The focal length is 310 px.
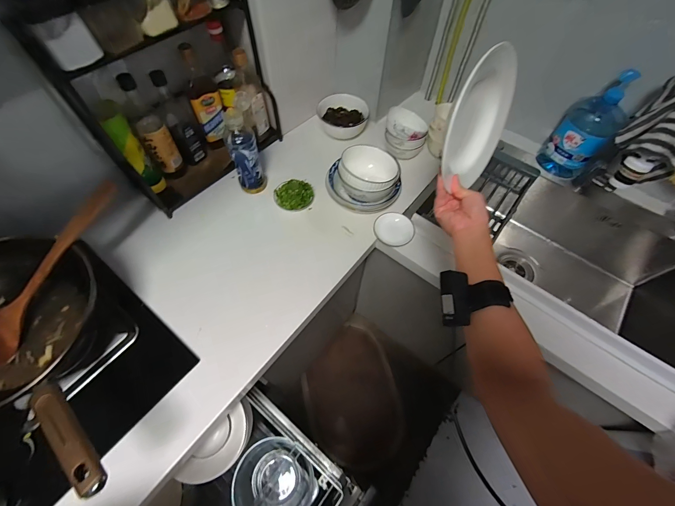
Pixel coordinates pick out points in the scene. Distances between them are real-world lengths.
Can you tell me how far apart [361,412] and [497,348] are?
1047mm

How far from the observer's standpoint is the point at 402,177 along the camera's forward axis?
94.5cm

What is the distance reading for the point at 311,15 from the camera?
759 mm

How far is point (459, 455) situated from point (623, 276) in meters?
0.83

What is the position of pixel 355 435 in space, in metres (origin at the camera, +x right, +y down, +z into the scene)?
(0.068, 0.707, 1.202)

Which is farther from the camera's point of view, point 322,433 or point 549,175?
point 322,433

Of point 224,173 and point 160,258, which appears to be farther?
point 224,173

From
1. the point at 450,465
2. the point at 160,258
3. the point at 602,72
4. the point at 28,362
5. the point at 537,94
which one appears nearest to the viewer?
the point at 28,362

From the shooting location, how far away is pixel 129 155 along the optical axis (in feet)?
2.19

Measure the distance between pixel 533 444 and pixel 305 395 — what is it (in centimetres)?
107.0

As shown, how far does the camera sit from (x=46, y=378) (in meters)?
0.45

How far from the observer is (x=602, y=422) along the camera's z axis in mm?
670

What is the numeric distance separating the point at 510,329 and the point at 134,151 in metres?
0.79

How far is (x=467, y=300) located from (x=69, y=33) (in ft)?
2.35

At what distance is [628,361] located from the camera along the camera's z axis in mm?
617

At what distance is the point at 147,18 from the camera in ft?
1.80

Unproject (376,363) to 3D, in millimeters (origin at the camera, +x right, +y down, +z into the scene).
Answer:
(171, 480, 1341)

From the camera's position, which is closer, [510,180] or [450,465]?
[510,180]

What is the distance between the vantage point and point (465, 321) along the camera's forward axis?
39.1 cm

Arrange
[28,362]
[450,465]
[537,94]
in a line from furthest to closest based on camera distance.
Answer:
[450,465]
[537,94]
[28,362]

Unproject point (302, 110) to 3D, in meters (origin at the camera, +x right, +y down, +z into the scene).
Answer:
(-0.102, -0.420, 0.915)

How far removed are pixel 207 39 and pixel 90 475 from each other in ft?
2.68

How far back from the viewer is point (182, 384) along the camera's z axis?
1.924 ft
